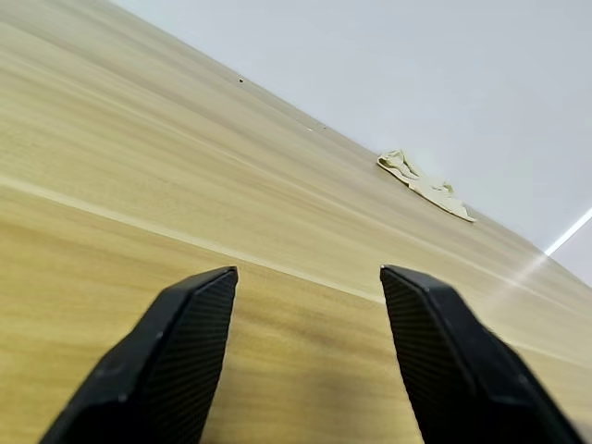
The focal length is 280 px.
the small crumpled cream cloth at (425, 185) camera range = 567mm
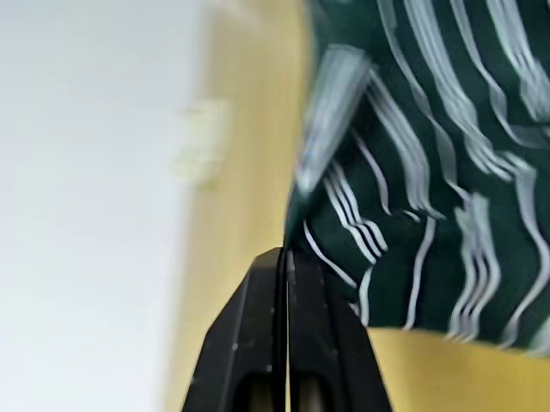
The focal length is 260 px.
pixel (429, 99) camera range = 195mm
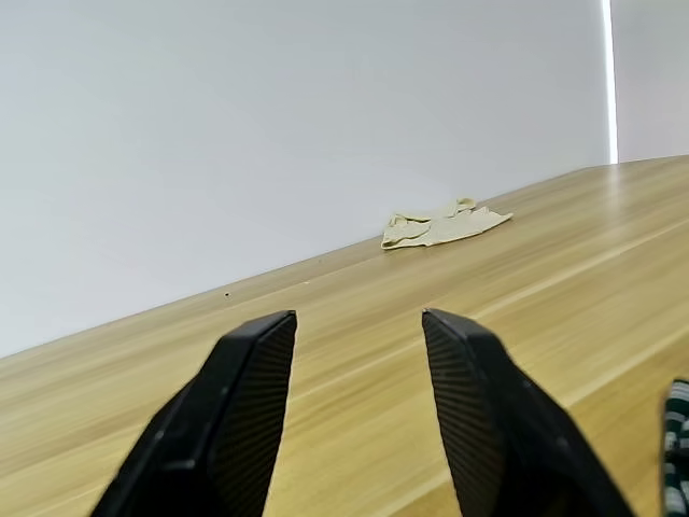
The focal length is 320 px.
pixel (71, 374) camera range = 407mm
